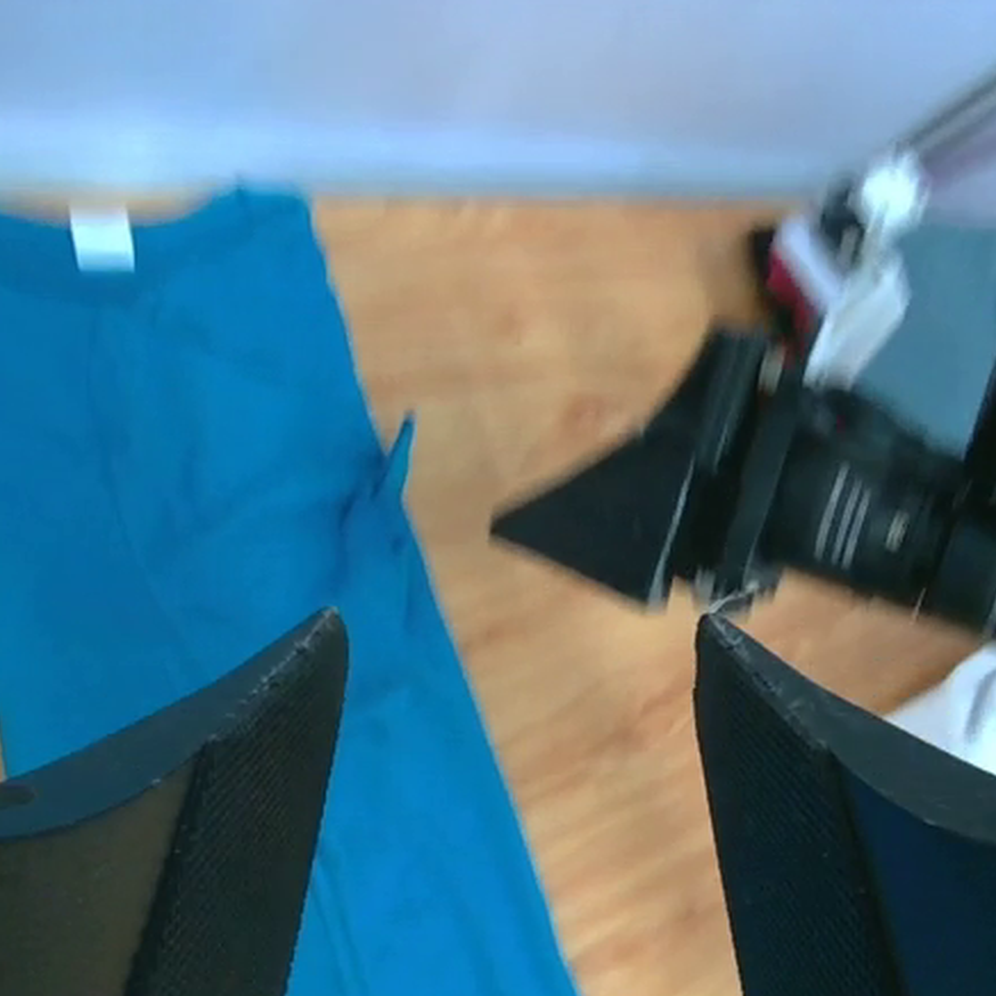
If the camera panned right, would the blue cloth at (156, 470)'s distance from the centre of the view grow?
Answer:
yes
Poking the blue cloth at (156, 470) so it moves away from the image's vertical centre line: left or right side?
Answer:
right
